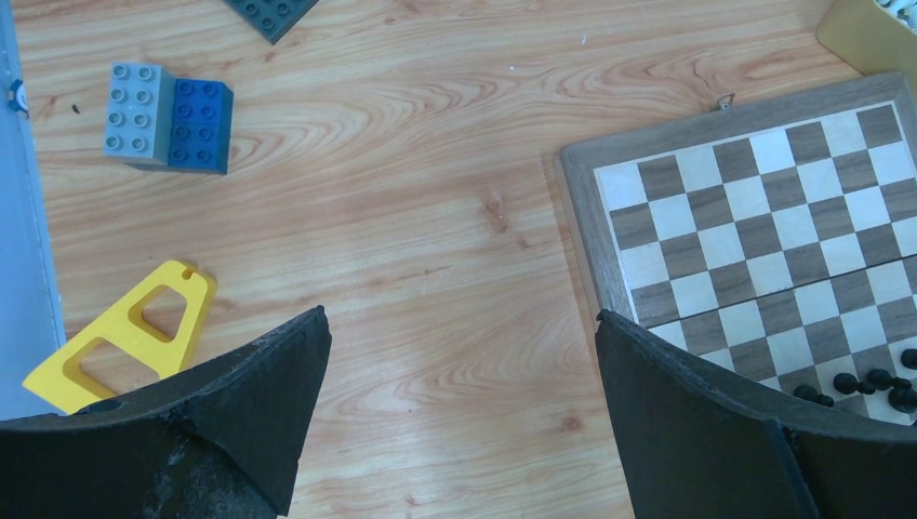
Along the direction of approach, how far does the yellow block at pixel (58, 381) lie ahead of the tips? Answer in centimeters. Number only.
5.3
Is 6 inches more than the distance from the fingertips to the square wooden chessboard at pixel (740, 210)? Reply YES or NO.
NO
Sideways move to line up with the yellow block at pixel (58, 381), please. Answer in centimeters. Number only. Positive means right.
-27.3
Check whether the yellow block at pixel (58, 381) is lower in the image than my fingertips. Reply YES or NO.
YES
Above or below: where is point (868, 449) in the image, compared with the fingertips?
below
